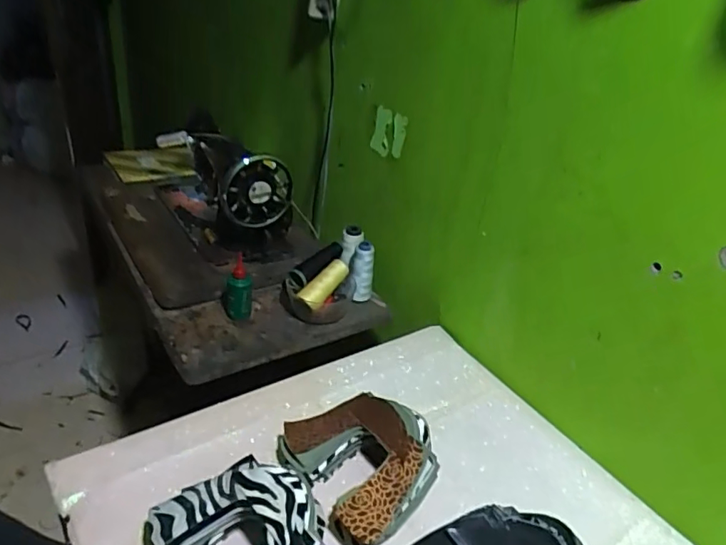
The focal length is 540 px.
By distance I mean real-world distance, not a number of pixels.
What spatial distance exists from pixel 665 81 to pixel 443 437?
51.8 centimetres

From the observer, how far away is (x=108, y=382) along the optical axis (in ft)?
5.275

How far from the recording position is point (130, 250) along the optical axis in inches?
38.83

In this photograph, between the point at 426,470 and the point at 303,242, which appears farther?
the point at 303,242

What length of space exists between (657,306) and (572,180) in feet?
0.572

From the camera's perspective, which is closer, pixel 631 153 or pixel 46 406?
pixel 631 153

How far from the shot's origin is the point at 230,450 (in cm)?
69.8

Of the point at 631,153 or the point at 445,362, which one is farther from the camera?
the point at 445,362

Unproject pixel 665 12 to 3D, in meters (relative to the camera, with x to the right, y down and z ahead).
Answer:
(0.294, -0.253, 0.526)

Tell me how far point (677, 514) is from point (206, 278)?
30.62 inches

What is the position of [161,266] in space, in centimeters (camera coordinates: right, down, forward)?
(-36.2, -1.1, 96.9)

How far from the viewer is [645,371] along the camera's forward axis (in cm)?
64.6

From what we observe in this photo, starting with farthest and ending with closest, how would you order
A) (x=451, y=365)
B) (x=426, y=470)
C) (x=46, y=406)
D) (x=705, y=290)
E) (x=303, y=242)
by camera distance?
(x=46, y=406) > (x=303, y=242) > (x=451, y=365) > (x=426, y=470) > (x=705, y=290)

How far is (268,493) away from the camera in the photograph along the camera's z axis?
557 mm

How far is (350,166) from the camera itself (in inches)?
47.85

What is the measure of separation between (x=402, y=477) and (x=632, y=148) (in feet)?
1.496

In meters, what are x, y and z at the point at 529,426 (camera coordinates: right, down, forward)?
(0.236, 0.218, 0.765)

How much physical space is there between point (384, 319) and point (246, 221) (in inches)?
12.08

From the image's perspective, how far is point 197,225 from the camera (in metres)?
1.100

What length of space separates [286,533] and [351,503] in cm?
9.6

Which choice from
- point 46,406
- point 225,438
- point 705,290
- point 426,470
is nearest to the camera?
point 705,290

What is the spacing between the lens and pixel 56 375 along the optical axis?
1.714 metres

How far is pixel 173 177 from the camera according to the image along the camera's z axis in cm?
124.9
